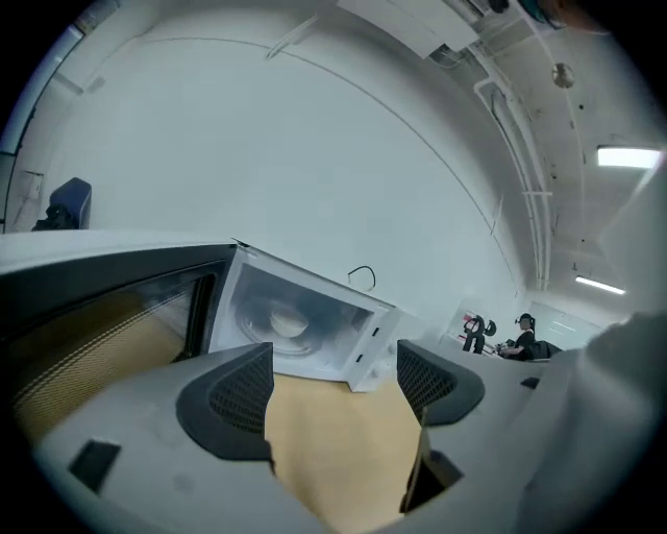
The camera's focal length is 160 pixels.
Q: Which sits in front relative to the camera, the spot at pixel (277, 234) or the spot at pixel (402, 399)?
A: the spot at pixel (402, 399)
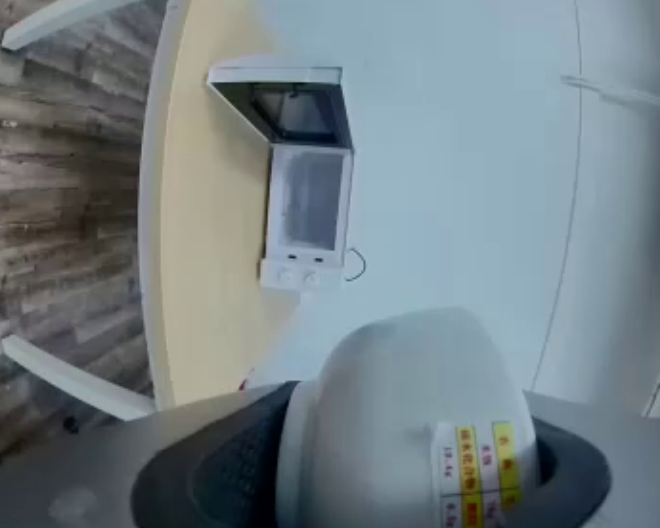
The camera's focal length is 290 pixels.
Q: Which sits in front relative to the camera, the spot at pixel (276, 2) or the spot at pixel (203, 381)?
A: the spot at pixel (203, 381)
